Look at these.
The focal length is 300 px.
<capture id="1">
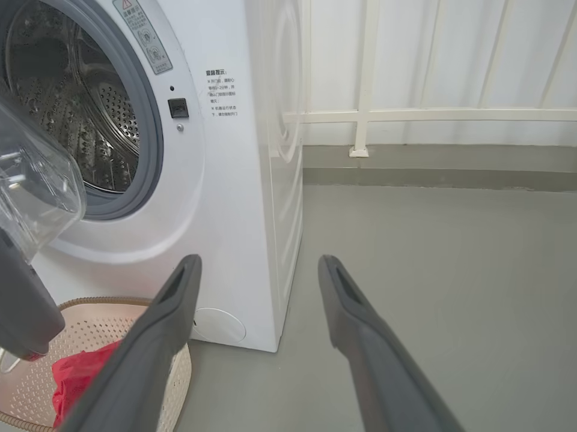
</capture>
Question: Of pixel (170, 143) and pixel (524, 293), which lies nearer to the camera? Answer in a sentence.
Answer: Pixel (170, 143) and pixel (524, 293) differ in depth, and the closer of them is pixel (170, 143).

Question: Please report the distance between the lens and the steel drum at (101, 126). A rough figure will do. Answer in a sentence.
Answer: As far as I can tell, the steel drum at (101, 126) is 59 cm from the camera.

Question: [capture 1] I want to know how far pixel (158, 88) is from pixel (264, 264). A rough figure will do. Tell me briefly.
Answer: The distance from pixel (158, 88) to pixel (264, 264) is 25 cm.

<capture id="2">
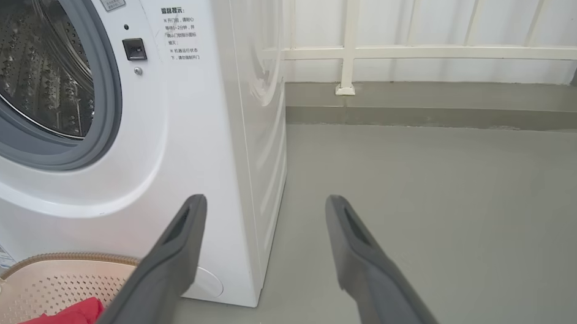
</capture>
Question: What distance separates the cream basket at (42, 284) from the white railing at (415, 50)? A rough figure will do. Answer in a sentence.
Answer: From the cream basket at (42, 284) to the white railing at (415, 50) it is 112 cm.

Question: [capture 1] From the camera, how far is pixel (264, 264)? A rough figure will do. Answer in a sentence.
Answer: Seen from the camera, pixel (264, 264) lies at a depth of 39 cm.

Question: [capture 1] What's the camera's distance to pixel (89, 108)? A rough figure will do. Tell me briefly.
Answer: The photo places pixel (89, 108) at a depth of 58 cm.

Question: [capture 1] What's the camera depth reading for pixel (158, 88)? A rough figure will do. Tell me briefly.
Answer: The scene depth at pixel (158, 88) is 30 cm.

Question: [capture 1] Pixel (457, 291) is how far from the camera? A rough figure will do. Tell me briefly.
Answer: Pixel (457, 291) lies at roughly 64 cm from the camera.

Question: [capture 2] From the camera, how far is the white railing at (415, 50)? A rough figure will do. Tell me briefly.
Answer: The depth of the white railing at (415, 50) is 98 cm.

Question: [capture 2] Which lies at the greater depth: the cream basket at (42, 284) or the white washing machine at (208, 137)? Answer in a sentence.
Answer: Of the cream basket at (42, 284) and the white washing machine at (208, 137), the one with the larger depth is the cream basket.

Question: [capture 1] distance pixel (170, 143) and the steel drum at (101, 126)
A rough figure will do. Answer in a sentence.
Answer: Taking depth into account, pixel (170, 143) and the steel drum at (101, 126) are 39 cm apart.

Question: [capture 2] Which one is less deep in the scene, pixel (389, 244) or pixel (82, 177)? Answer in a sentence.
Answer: Of pixel (389, 244) and pixel (82, 177), the one in front from the camera's view is pixel (82, 177).

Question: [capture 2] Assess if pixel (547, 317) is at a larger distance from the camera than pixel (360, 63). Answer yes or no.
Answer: No.

